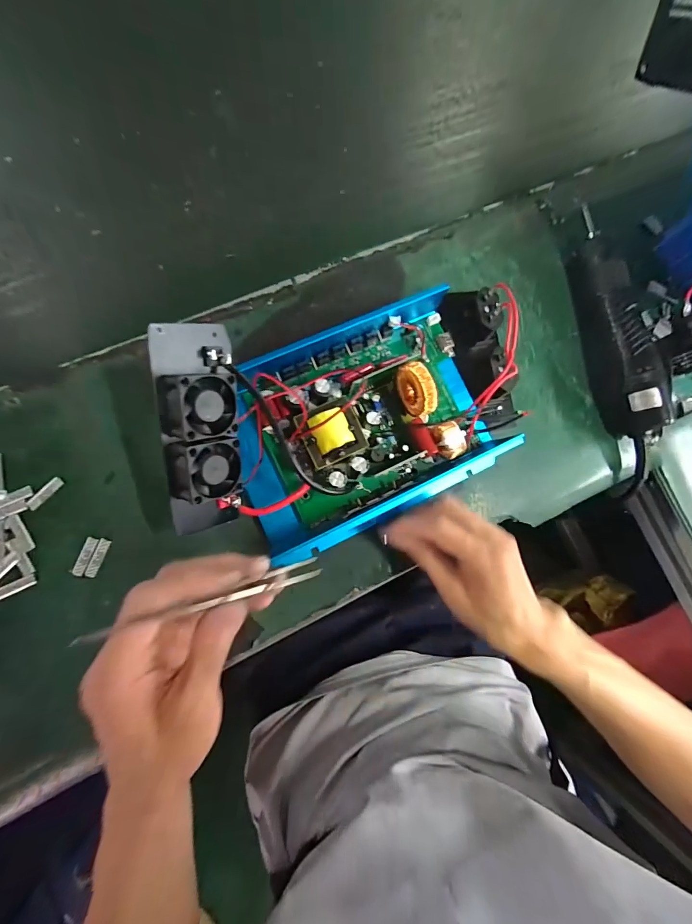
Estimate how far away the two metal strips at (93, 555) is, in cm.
28.0
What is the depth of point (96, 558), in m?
0.278
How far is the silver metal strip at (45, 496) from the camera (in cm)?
28.2
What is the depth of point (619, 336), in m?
0.328
